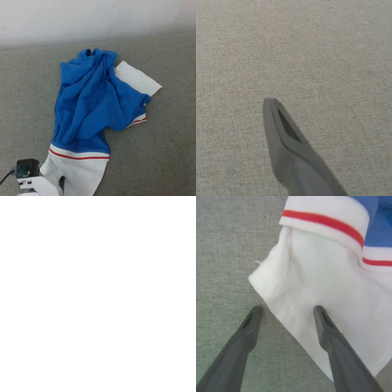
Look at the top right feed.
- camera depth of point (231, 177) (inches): 8
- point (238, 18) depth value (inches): 14
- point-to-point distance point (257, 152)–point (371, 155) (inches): 4
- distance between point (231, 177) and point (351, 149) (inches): 4
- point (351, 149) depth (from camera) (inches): 10
